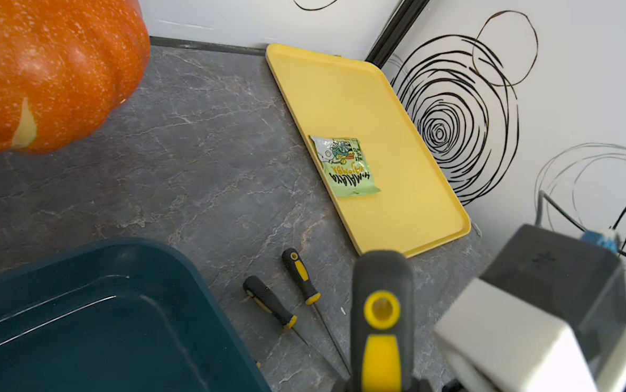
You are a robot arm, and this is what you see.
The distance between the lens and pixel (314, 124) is 21.4 inches.
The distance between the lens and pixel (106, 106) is 12.8 inches.
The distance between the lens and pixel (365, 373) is 3.0 inches.
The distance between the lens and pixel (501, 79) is 23.2 inches.
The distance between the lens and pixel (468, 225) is 22.8 inches.
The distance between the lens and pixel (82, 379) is 11.1 inches.
